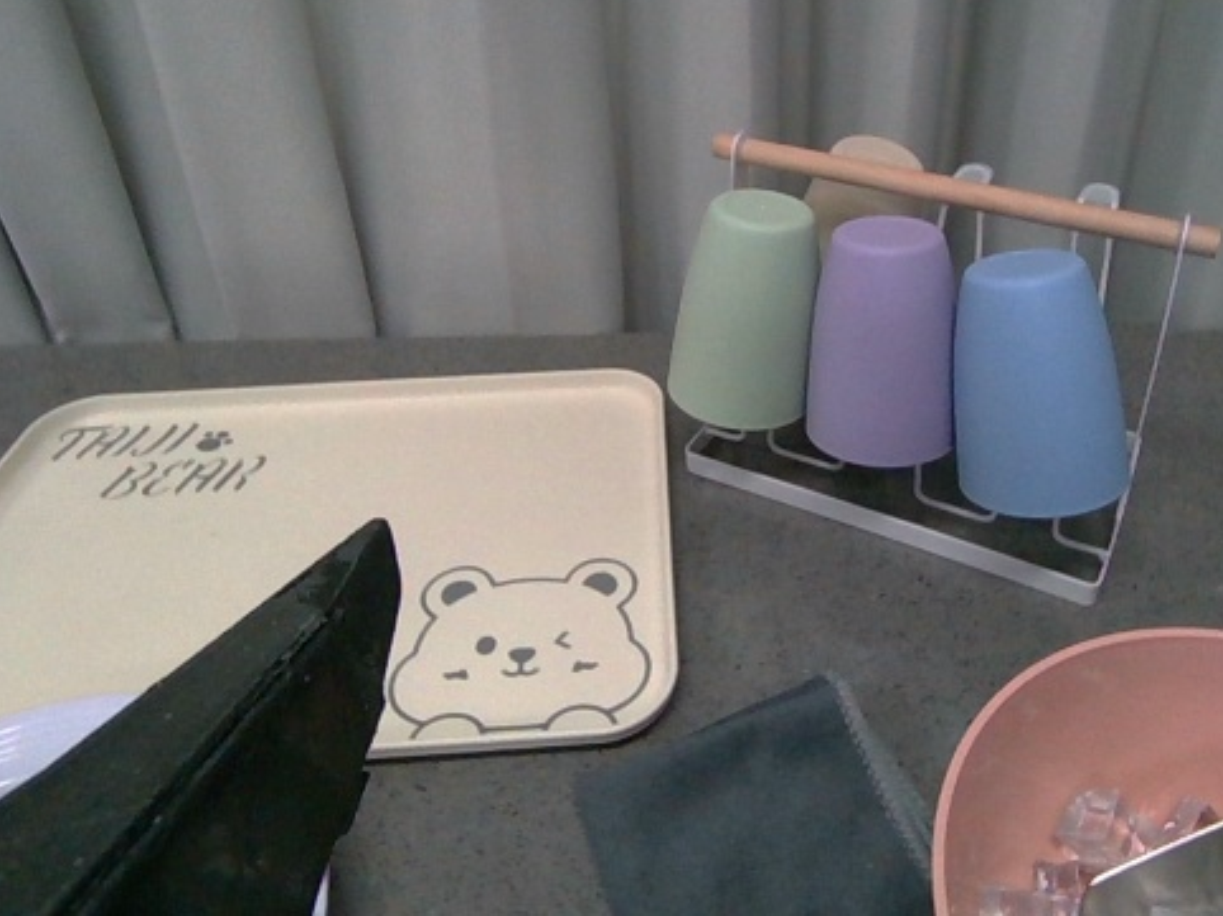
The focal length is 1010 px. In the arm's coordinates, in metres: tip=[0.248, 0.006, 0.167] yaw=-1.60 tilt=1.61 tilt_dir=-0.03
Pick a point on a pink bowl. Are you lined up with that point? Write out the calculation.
Pink bowl: at (1148, 714)
Going straight down, the gripper lands: below the picture
Offset right in the picture ≈ 0.139 m
Offset up in the picture ≈ 0.171 m
Picture right, in the arm's axes = (cos(yaw), sin(yaw)) = (cos(-1.60), sin(-1.60)) = (-0.029, -1.000)
Picture up, in the arm's axes = (-sin(yaw), cos(yaw)) = (1.000, -0.029)
Move = offset right × picture right + offset up × picture up = 0.139 × (-0.029, -1.000) + 0.171 × (1.000, -0.029) = (0.167, -0.144) m
New position = tip + move = (0.248, 0.006) + (0.167, -0.144) = (0.415, -0.138) m
Distance to move = √(0.167² + (-0.144)²) = 0.221 m
Lined up (within 0.02 m)? 0.221 ≥ 0.02, so no
